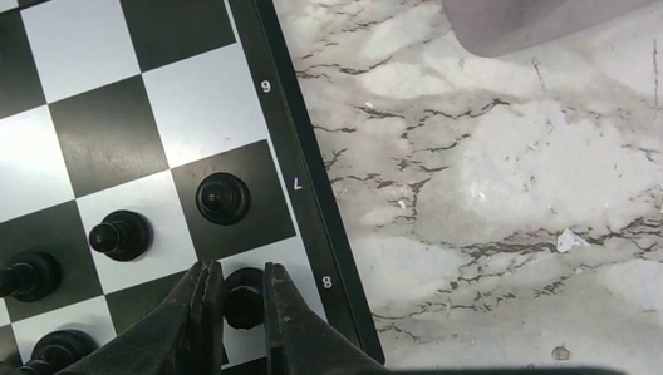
> From the camera's viewpoint, is the point at (281, 238) closer in than the point at (273, 270)?
No
> From this vantage point, how far off is the point at (108, 11)?
Around 16.6 cm
> Depth to the point at (45, 345), please.
Around 15.4 cm
> How far off is the point at (273, 270) from the point at (45, 345)?
Around 7.9 cm
> At what distance from the camera does the point at (216, 168) appear?
Around 16.7 cm
